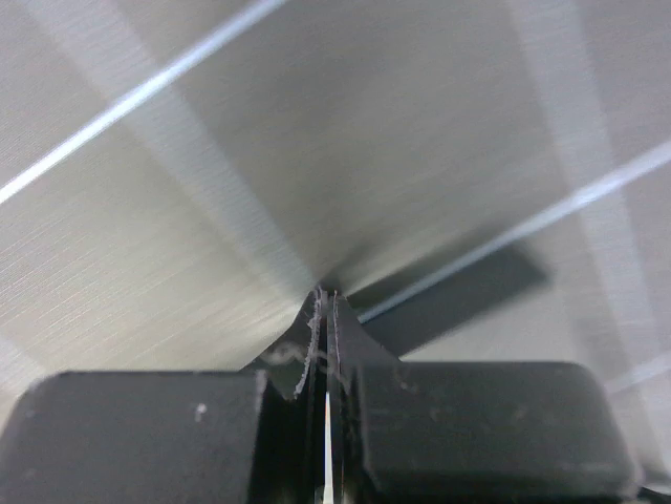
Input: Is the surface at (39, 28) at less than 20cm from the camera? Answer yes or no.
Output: yes
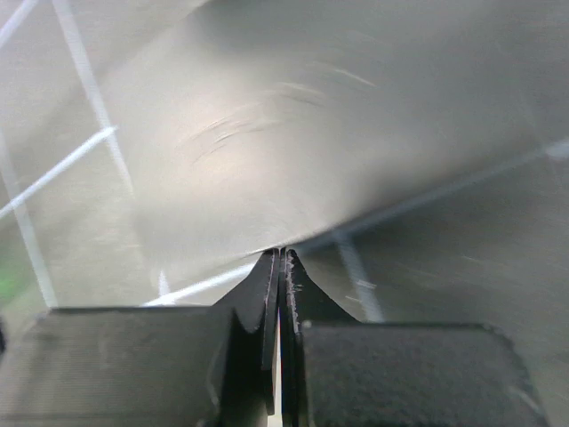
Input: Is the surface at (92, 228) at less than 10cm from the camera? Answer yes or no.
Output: no
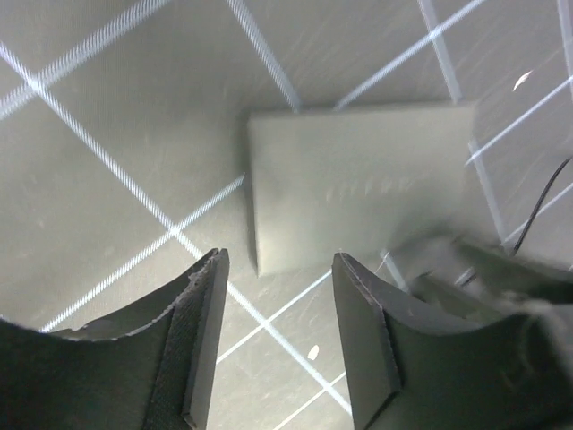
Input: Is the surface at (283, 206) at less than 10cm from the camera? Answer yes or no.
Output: no
